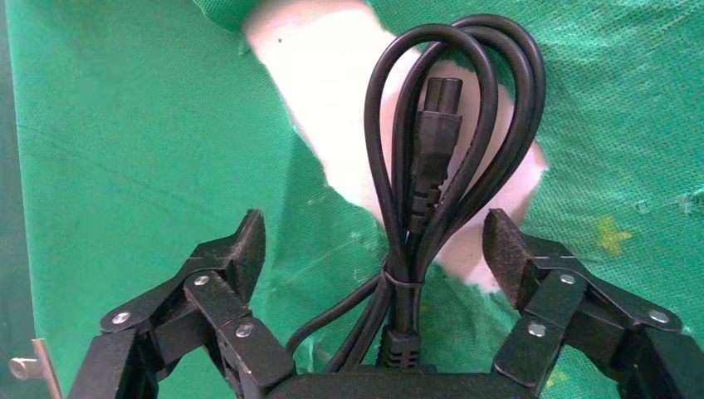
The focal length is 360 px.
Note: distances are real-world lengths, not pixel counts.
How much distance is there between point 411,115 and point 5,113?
340 millimetres

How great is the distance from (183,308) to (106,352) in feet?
0.07

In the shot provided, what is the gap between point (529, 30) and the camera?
137 millimetres

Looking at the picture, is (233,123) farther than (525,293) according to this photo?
Yes

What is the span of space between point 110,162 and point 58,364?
263mm

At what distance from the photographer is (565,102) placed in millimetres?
139

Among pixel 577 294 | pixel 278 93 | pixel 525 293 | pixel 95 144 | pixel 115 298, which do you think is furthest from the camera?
pixel 115 298

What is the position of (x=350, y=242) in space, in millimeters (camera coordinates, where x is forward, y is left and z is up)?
(188, 1, -20)

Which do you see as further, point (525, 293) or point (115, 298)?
point (115, 298)

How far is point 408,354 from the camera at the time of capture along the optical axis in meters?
0.16

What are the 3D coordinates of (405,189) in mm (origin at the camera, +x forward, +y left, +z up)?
(149, -22, 6)

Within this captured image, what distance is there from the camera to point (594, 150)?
0.14 meters

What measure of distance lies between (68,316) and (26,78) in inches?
8.34

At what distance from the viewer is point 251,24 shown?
0.601 ft

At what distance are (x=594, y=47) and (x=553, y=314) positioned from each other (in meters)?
0.10

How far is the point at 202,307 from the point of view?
0.317 feet

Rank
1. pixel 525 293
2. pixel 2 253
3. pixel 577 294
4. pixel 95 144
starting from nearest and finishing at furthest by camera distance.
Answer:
1. pixel 577 294
2. pixel 525 293
3. pixel 95 144
4. pixel 2 253

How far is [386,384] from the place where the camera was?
0.233 feet

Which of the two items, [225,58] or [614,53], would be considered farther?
[225,58]

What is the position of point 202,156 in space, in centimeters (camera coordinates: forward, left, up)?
(21.9, 9.1, 2.9)

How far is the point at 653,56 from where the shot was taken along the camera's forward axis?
126 mm

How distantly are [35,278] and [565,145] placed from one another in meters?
0.45

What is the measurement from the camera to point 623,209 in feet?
0.45
